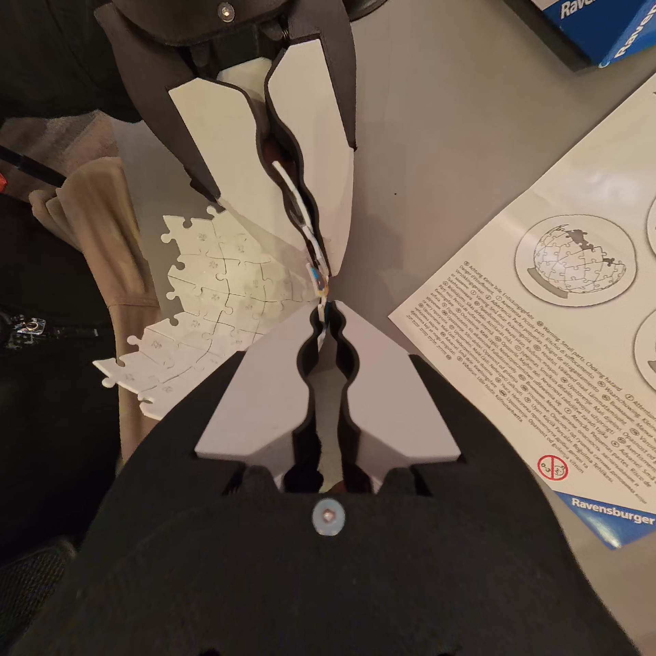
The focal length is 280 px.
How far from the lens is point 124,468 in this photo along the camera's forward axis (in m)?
0.061

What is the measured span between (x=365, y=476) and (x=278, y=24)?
0.724 ft

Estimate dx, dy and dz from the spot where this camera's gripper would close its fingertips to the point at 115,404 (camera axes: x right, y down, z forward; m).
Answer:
(-0.192, 0.084, 0.096)

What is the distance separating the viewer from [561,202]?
14.7 centimetres

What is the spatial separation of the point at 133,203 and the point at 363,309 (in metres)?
0.269

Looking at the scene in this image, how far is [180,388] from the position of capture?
150 millimetres

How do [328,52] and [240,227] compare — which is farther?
[240,227]

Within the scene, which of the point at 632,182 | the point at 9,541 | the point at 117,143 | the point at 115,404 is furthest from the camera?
the point at 117,143

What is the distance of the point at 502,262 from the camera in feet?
0.503

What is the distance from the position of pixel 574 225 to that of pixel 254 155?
164 millimetres

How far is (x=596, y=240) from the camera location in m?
0.140

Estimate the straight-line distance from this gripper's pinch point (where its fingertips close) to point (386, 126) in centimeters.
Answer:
13.6

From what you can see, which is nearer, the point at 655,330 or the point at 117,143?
the point at 655,330

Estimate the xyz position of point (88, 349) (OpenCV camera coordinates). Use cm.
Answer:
(-20.7, 1.8, 23.7)

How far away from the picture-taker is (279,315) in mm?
180

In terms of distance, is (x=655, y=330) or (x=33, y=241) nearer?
(x=655, y=330)

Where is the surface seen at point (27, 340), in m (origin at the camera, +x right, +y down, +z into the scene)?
(-0.218, 0.009, 0.200)

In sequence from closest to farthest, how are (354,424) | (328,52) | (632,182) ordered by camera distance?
(354,424) < (328,52) < (632,182)

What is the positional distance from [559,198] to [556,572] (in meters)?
0.173

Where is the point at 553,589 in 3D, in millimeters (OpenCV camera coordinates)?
(34, 40, 42)

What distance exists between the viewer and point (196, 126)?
0.109 meters

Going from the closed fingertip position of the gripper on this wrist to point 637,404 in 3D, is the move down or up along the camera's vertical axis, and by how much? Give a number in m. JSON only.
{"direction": "down", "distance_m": 0.049}

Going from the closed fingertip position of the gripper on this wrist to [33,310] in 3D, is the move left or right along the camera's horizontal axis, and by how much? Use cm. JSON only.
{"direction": "left", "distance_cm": 22.6}

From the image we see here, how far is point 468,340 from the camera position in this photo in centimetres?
15.6

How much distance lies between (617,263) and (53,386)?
367mm

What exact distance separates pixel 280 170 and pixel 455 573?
0.440 feet

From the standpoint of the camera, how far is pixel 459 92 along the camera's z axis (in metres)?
0.174
